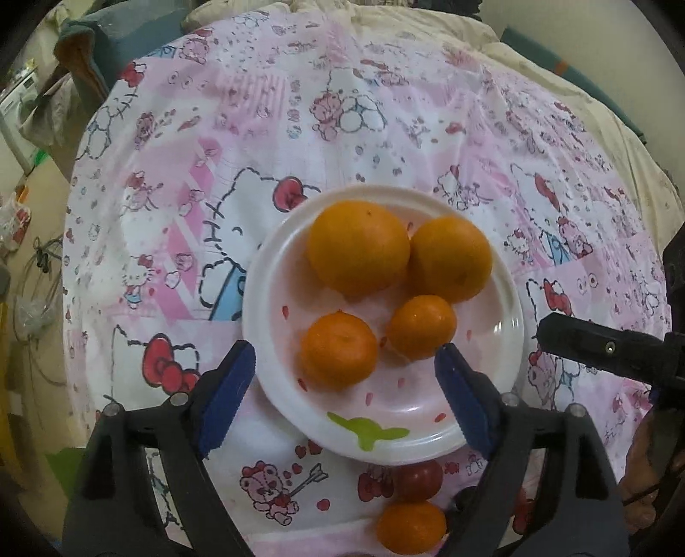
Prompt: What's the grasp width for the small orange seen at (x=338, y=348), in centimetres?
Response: 4.4 cm

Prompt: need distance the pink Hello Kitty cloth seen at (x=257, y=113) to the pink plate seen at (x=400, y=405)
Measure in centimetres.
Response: 30.8 cm

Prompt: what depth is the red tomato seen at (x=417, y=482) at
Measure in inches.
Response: 4.6 in

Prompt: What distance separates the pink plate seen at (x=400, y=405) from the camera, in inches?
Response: 6.2 in

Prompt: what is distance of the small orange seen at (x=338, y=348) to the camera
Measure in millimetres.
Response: 138 mm

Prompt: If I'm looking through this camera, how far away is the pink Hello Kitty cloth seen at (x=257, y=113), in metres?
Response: 0.241 m

